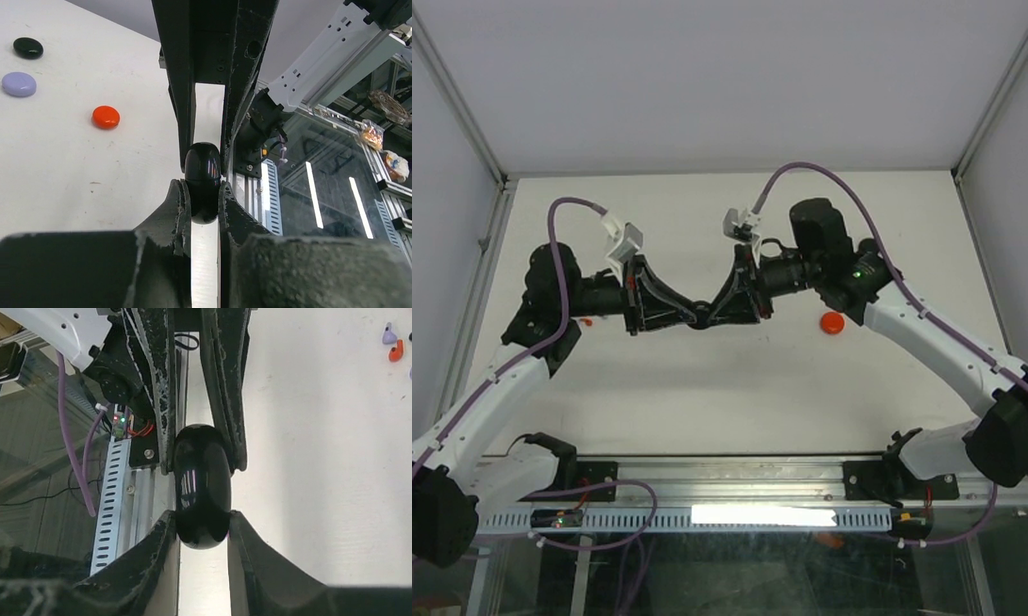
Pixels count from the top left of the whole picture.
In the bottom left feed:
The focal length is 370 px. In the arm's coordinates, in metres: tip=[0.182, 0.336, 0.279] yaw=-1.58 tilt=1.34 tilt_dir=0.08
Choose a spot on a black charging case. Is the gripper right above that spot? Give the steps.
Black charging case: at (204, 482)
Going straight down, the gripper lands at: (204, 518)
Offset right in the picture ≈ 0.009 m
Offset up in the picture ≈ 0.004 m
Picture right, in the arm's axes = (cos(yaw), sin(yaw)) = (cos(-1.58), sin(-1.58)) = (-0.009, -1.000)
Picture up, in the arm's axes = (-sin(yaw), cos(yaw)) = (1.000, -0.009)
Move = offset right × picture right + offset up × picture up = 0.009 × (-0.009, -1.000) + 0.004 × (1.000, -0.009) = (0.004, -0.009) m
Goal = tip + move = (0.182, 0.336) + (0.004, -0.009) = (0.186, 0.327) m
Length of the move = √(0.004² + (-0.009)²) = 0.010 m
Lined up (within 0.02 m)? 0.010 < 0.02, so yes
